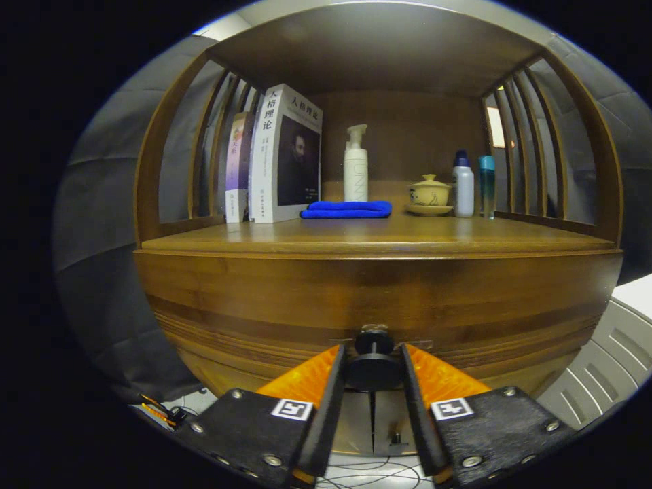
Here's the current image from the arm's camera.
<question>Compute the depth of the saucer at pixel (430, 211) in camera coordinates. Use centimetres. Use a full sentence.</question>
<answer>From where the picture was taken, the saucer at pixel (430, 211) is about 33.2 cm away.</answer>
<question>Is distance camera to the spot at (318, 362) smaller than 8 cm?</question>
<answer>no</answer>
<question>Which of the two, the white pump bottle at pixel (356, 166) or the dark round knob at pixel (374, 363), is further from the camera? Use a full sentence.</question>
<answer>Comparing the dark round knob at pixel (374, 363) and the white pump bottle at pixel (356, 166), the more distant object is the white pump bottle.</answer>
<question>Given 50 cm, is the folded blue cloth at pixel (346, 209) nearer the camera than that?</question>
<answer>yes</answer>
